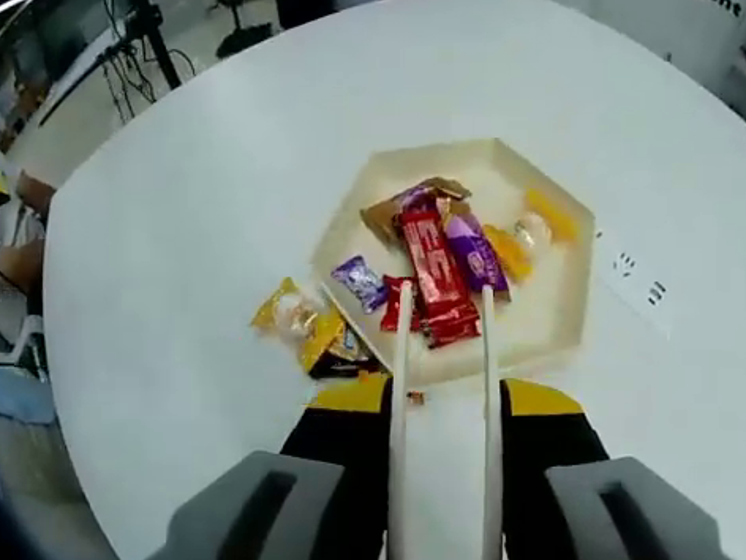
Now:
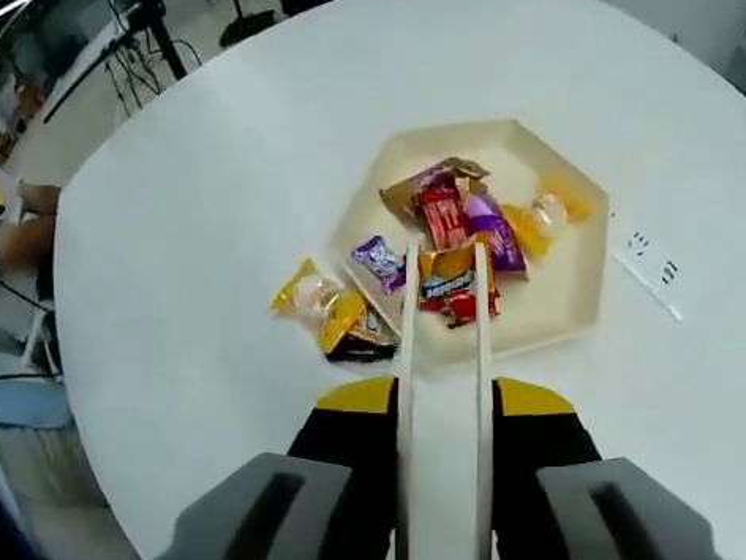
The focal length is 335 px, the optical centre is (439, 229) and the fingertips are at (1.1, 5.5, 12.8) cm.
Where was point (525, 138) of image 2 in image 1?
[509, 157]
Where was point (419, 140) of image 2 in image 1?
[400, 160]
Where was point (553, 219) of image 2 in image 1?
[537, 239]
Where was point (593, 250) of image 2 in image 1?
[577, 271]
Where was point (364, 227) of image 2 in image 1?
[344, 246]
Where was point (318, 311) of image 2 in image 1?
[297, 328]
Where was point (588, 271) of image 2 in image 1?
[572, 292]
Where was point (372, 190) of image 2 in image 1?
[352, 210]
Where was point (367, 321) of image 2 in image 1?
[345, 340]
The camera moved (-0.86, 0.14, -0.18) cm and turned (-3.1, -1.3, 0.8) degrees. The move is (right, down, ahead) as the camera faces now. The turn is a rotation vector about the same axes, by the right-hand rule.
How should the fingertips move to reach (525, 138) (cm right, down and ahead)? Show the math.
Match in image 1: (509, 157)
Lens distortion: small
Corrected for the turn = (509, 157) rotated by (3.1, 1.3, -0.8) degrees = (517, 136)
Parallax in x = 517 − 525 = -8 px, too small to triangulate
Depth ≈ 28.6 cm
Right of the camera ≈ 7.8 cm
Down from the camera ≈ -8.2 cm
Offset = (right, down, depth) − fingertips = (7.8, -8.2, 28.6) − (1.1, 5.5, 12.8) = (6.7, -13.7, 15.8) cm
Between the fingers? no
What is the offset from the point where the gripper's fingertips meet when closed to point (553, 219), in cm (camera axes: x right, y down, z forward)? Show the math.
Match in image 1: (537, 239)
Lens distortion: small
Corrected for the turn = (537, 239) rotated by (3.1, 1.3, -0.8) degrees = (545, 219)
Parallax in x = 545 − 553 = -8 px, too small to triangulate
Depth ≈ 24.8 cm
Right of the camera ≈ 8.9 cm
Down from the camera ≈ -0.8 cm
Offset = (right, down, depth) − fingertips = (8.9, -0.8, 24.8) − (1.1, 5.5, 12.8) = (7.8, -6.3, 12.0) cm
Between the fingers? no
